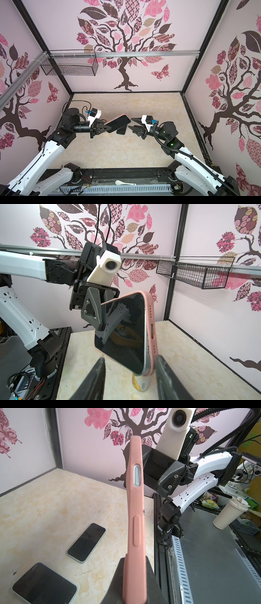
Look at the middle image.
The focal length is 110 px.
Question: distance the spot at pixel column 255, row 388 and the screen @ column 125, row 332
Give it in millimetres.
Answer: 687 millimetres.

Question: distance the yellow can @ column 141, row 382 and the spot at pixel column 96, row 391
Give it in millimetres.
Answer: 387 millimetres.

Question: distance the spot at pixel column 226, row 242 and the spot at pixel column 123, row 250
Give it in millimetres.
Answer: 538 millimetres.

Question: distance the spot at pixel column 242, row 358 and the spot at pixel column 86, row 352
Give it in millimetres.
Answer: 721 millimetres.

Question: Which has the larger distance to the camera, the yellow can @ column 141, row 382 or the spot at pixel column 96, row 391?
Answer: The yellow can @ column 141, row 382.

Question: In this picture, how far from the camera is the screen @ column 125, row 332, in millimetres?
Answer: 128 millimetres.

